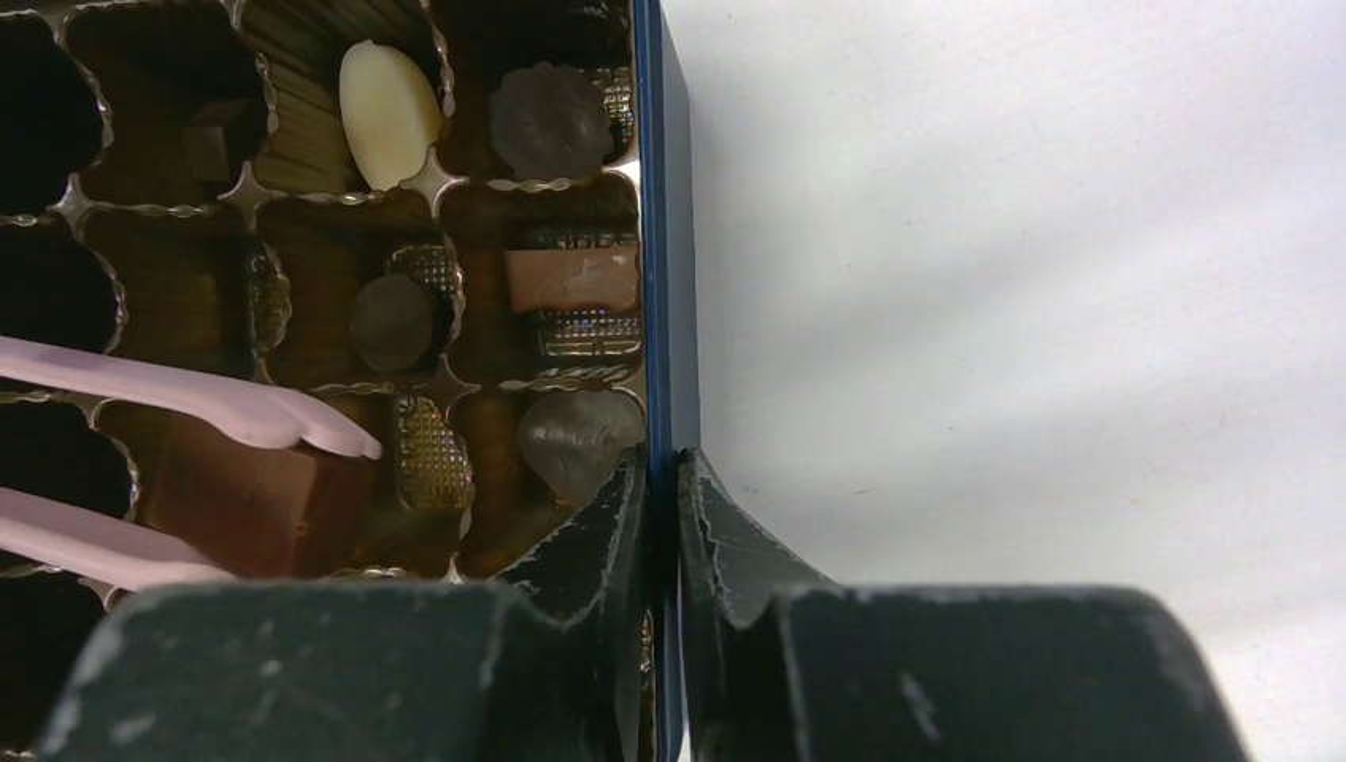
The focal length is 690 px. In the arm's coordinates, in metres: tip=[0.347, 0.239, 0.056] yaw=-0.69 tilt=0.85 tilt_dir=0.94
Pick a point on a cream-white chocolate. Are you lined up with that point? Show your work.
Cream-white chocolate: at (389, 110)
Spot straight below the gripper: (662, 460)
Error right in the picture ≈ -0.070 m
Error up in the picture ≈ 0.083 m
Picture right, in the arm's axes = (cos(yaw), sin(yaw)) = (cos(-0.69), sin(-0.69)) = (0.771, -0.637)
Picture up, in the arm's axes = (-sin(yaw), cos(yaw)) = (0.637, 0.771)
Move = error right * picture right + error up * picture up = -0.070 * (0.771, -0.637) + 0.083 * (0.637, 0.771) = (-0.001, 0.109) m
New position = tip + move = (0.347, 0.239) + (-0.001, 0.109) = (0.346, 0.348) m
Distance to move = sqrt((-0.001)^2 + 0.109^2) = 0.109 m
Lined up (within 0.02 m)? 0.109 >= 0.02, so no
